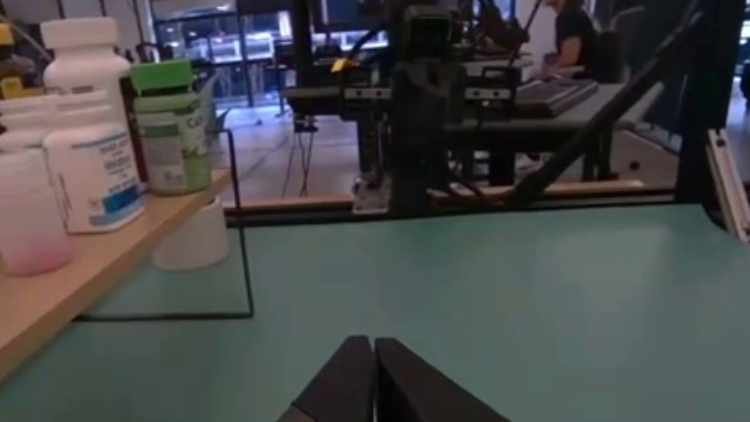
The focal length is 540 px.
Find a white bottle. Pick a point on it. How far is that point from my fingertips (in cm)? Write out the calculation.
Where the fingertips would meet: at (375, 364), depth ≈ 11.0 cm
White bottle: at (87, 144), depth ≈ 31.9 cm
Forward = object depth − fingertip depth = 31.9 − 11.0 = 20.9 cm
Right of the fingertips ≈ -15.0 cm
Down from the fingertips ≈ -9.3 cm
Straight-line distance = √(forward² + right² + down²) = √(20.9² + (-15.0)² + (-9.3)²) = 27.4 cm
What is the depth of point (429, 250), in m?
0.64
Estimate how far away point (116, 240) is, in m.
0.32
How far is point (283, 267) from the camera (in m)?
0.64
